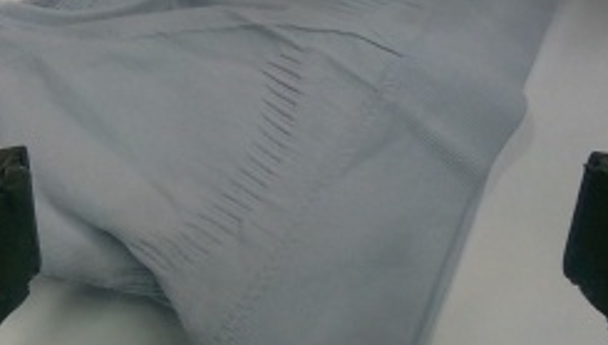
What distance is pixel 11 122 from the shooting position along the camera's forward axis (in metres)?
0.198

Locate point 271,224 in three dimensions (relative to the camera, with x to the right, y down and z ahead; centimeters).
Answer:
(-1.2, 1.8, 19.1)

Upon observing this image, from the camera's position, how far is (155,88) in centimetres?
21.8

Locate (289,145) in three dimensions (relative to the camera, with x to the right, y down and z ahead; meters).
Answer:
(-0.006, -0.011, 0.209)

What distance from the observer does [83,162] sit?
0.632 ft

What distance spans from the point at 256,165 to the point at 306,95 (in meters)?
0.038

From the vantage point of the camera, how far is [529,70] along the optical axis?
27.7 centimetres

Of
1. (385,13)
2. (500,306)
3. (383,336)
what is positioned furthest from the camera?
(385,13)

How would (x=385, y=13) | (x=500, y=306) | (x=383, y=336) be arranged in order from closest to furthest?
1. (x=383, y=336)
2. (x=500, y=306)
3. (x=385, y=13)

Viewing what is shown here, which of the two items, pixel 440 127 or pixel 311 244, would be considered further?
pixel 440 127

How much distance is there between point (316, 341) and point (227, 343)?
0.029 meters

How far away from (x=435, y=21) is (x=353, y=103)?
8.5 cm

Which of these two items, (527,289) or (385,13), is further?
(385,13)

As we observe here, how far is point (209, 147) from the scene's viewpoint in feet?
0.671

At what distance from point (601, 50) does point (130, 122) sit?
9.39 inches

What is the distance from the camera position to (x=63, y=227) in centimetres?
17.8

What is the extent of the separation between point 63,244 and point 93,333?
0.039 m

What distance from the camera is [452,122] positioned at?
9.37 inches

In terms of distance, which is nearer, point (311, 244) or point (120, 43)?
point (311, 244)

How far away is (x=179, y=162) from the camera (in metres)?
0.201

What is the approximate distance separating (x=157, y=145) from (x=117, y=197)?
29 mm

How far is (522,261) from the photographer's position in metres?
0.219

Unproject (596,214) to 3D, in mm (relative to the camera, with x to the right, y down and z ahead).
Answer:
(44, 6, 87)
